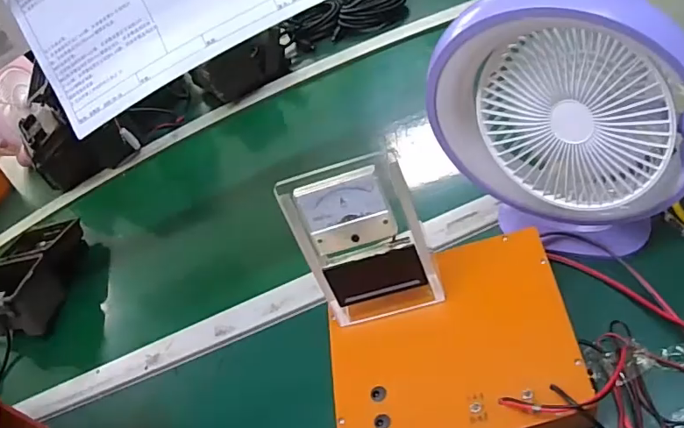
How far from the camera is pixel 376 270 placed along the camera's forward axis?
43.1cm

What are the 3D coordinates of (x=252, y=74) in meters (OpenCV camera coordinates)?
(-0.158, -0.234, 0.886)

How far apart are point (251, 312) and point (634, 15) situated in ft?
1.571

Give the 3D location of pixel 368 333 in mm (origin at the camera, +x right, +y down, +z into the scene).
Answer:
(21, 101, 452)

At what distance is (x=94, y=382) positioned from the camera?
60.5 cm

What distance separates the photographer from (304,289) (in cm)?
59.2

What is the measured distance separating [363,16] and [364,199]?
24.40 inches

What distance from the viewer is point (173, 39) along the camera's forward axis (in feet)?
1.208

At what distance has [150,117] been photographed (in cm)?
92.3

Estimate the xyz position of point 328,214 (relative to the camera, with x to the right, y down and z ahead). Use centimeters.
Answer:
(-1.0, 0.1, 40.5)

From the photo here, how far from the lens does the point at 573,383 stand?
35.7 centimetres

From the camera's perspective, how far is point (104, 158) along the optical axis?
2.996 feet

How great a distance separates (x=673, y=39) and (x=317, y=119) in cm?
70.9

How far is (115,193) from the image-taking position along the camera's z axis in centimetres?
90.2

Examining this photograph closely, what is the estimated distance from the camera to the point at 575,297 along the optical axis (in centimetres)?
45.9

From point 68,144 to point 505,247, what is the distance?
0.784 meters
